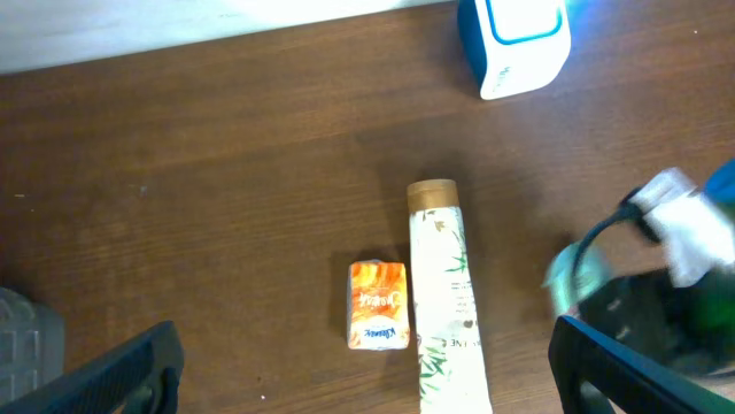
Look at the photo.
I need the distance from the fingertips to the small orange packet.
Around 250 mm
